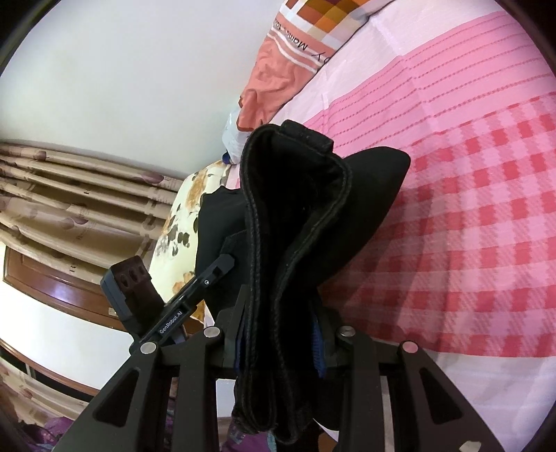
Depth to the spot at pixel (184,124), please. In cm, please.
69.8 centimetres
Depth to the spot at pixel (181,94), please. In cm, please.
53.9 centimetres
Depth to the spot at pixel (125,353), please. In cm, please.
91.3 centimetres
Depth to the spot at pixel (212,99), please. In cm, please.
56.8 centimetres
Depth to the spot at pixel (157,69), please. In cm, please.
42.6 centimetres
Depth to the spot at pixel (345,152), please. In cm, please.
19.8 centimetres
